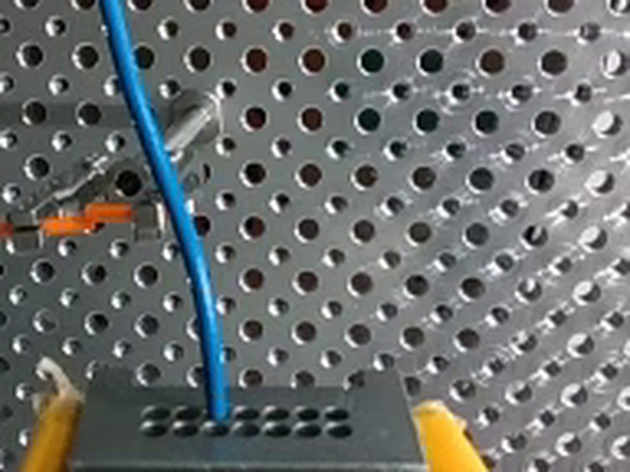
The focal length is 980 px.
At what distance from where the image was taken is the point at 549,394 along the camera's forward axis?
1.224ft

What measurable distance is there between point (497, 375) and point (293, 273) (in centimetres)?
8.5

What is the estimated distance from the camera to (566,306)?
36.4 centimetres

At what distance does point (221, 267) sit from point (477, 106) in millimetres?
107

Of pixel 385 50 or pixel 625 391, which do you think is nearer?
pixel 385 50

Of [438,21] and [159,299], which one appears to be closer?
[438,21]

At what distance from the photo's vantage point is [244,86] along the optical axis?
348 mm

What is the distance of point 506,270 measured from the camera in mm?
362

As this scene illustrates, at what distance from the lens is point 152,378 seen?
38.0 cm

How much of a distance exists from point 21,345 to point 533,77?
0.213 meters

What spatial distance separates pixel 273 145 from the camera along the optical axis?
0.354 meters

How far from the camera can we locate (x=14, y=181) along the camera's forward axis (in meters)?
0.358

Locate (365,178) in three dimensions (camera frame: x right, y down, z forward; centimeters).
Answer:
(1.8, -2.1, 35.9)

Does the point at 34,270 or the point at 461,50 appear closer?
the point at 461,50

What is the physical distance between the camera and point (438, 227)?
359mm

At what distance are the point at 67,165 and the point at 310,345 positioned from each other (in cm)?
11.2

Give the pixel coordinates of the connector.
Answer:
(247, 450)

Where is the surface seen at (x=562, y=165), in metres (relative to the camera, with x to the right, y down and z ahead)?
(0.085, -0.024, 0.352)
